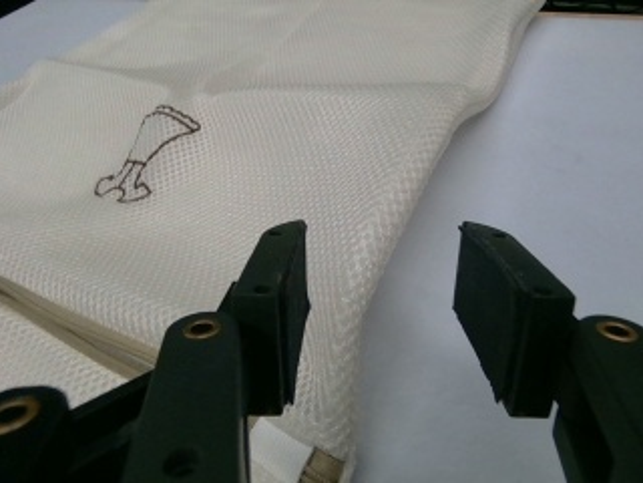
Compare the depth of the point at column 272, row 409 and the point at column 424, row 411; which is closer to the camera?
point at column 272, row 409
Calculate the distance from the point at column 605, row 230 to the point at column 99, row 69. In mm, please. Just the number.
352
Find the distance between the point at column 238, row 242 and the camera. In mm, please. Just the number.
221
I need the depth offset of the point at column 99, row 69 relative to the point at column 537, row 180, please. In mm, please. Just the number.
116
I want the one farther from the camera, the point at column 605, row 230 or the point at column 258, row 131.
point at column 258, row 131
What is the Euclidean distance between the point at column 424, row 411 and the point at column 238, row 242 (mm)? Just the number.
119
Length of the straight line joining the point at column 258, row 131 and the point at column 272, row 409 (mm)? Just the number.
208
